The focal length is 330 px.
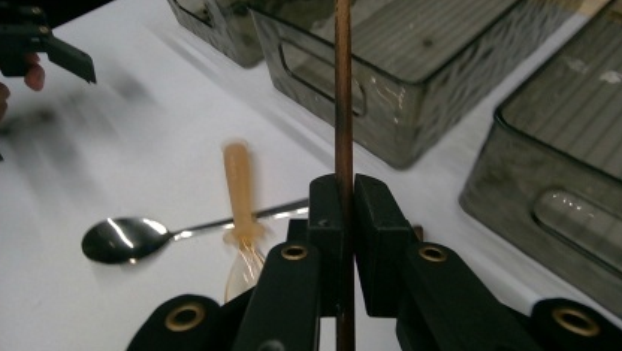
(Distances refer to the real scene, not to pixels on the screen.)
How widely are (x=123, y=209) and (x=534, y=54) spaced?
350mm

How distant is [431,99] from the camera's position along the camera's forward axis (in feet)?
0.593

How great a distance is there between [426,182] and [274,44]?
0.486 ft

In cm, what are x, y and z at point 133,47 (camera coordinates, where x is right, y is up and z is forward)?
(-20.6, 15.0, 37.7)

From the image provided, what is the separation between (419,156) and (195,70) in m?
0.239

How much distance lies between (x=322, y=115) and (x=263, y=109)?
0.056 meters

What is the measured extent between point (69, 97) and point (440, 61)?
370 mm

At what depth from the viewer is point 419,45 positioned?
11.67 inches

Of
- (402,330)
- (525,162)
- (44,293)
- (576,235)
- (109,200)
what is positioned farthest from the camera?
(109,200)

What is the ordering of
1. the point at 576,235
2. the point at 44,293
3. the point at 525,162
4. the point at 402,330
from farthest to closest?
the point at 44,293
the point at 576,235
the point at 525,162
the point at 402,330

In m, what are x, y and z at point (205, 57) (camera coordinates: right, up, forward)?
(-0.111, 0.124, 0.342)

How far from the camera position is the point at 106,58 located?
14.64 inches

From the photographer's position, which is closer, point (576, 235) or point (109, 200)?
point (576, 235)

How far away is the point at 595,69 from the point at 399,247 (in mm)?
276

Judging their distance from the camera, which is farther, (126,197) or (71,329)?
(126,197)

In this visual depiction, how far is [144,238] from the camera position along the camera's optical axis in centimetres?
21.6

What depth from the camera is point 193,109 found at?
0.296 m

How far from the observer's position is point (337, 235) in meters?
0.072

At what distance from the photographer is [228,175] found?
234mm

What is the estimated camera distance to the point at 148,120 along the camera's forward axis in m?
0.298

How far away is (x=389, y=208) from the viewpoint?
0.264ft

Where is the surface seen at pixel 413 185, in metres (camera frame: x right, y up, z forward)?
(0.068, -0.007, 0.216)
